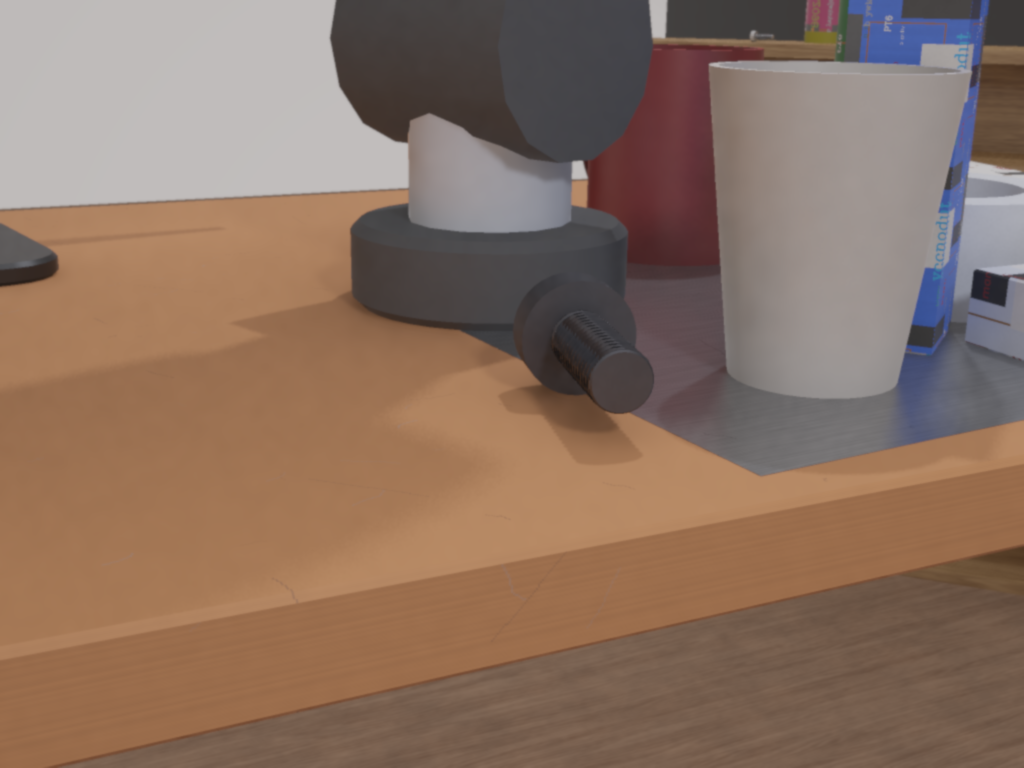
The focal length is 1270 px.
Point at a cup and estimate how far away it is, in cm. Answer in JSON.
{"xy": [827, 215], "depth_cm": 39.0}
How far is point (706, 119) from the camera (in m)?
0.600
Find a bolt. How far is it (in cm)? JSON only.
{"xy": [583, 342], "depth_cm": 37.6}
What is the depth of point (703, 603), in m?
0.324
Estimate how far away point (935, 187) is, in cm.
39.8
